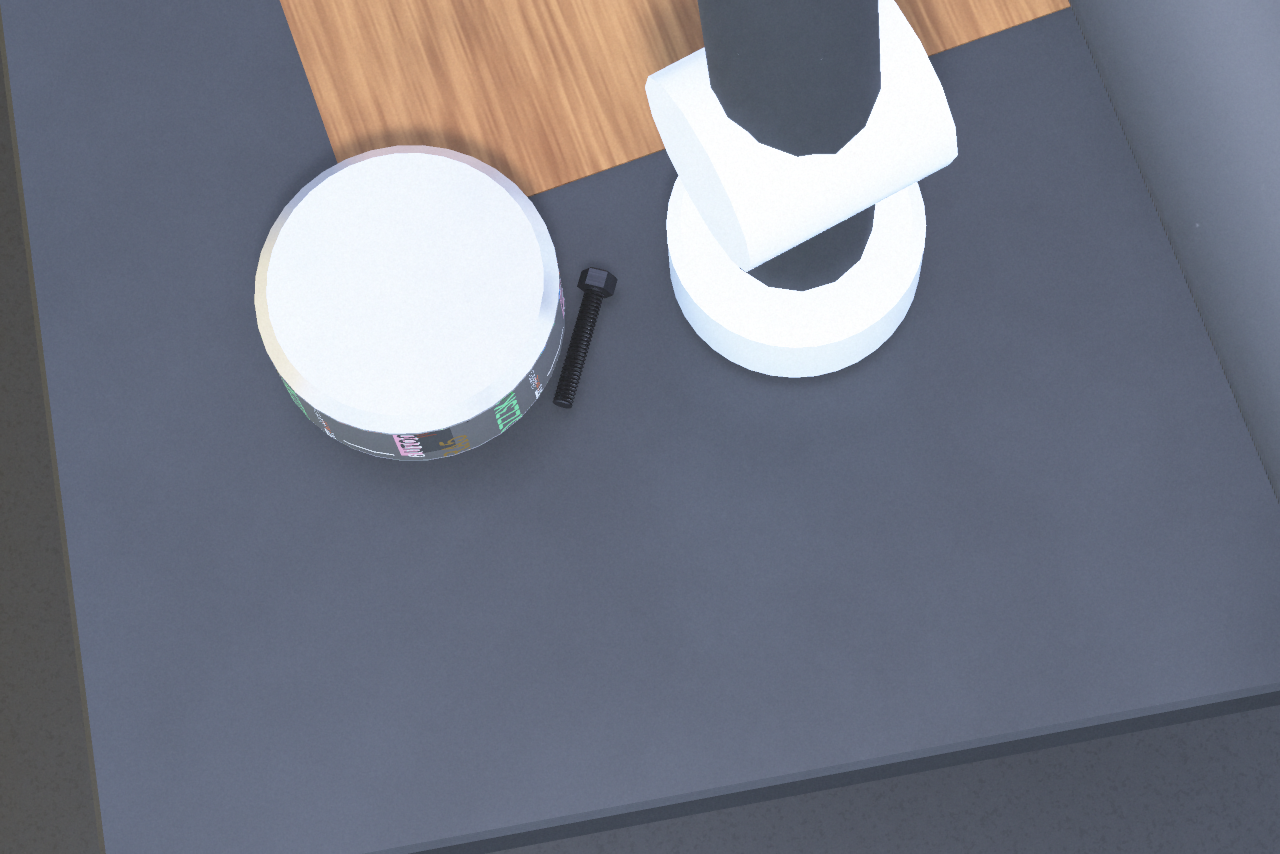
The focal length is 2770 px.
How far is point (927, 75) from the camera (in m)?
0.676
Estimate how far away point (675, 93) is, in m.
0.677
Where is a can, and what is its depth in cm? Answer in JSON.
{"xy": [411, 302], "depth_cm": 76.2}
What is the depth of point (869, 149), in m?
0.678
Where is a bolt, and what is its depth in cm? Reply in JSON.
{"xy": [583, 331], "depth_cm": 78.9}
